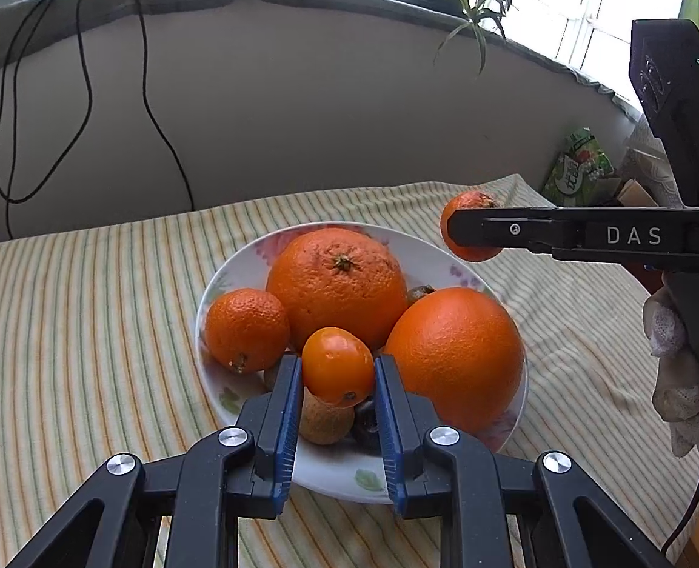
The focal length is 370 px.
Input: Compute the depth of the spot at pixel (193,261) in camera coordinates. [centimetres] Round it.
Output: 24 cm.
Input: Which of the spot at pixel (582,149) and the spot at pixel (586,51) is at the front, depth-wise?
Output: The spot at pixel (582,149).
Input: How far does the camera sit from the spot at pixel (422,46) (centimetres)? Round it.
Output: 42 cm.
Input: Which is nearest the camera out of the spot at pixel (597,208) and the spot at pixel (440,193)?
Output: The spot at pixel (597,208).
Input: Distance, the spot at pixel (422,46) to the spot at pixel (582,149) (centimetres)? Round it.
Output: 50 cm.
Input: What's the distance from my viewpoint to the spot at pixel (83,82) (centimetres)? Round it.
Output: 26 cm.
Input: Give the 3D distance separating the spot at pixel (597,208) and the spot at pixel (83,82). [centimetres] Round it.
Output: 42 cm.
Input: how far is the spot at pixel (193,261) from the spot at pixel (586,51) in real life
[centimetres] Round it.
Output: 221 cm.
